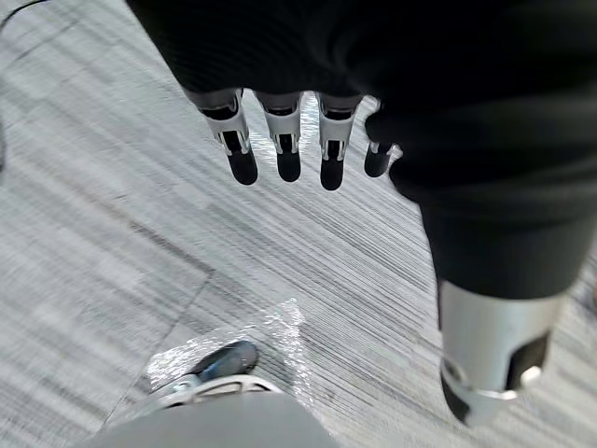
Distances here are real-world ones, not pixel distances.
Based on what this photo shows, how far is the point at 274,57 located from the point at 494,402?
3.98 inches

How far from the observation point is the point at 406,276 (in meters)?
0.627

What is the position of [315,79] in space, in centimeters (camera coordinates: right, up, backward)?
(0.3, 4.2, -7.8)

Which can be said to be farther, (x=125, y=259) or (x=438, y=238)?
(x=125, y=259)

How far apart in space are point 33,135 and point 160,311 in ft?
1.410

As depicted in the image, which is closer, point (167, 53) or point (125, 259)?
point (167, 53)

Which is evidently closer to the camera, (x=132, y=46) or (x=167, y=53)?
(x=167, y=53)

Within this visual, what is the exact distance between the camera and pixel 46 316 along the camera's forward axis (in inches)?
19.96

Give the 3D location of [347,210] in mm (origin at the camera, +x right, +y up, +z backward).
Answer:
(92, 50, -627)

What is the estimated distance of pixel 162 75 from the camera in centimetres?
61.8

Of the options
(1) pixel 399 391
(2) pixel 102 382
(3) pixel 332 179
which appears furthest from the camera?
(1) pixel 399 391

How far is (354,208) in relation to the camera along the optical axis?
630 mm

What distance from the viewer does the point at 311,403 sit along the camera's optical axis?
1.802ft

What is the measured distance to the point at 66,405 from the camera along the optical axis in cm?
48.9

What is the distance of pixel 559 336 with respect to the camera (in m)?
0.696

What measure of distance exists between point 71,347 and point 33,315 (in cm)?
8.9

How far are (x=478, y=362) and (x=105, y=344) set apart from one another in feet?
2.064

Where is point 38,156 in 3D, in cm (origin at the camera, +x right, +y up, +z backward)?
(-52.1, 14.9, -54.8)

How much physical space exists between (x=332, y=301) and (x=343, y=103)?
1.682ft

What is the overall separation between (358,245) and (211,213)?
31.9cm

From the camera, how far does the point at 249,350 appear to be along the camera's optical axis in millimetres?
530

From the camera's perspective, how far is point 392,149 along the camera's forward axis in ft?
0.535

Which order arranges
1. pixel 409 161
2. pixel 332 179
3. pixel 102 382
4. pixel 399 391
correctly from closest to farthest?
pixel 409 161
pixel 332 179
pixel 102 382
pixel 399 391
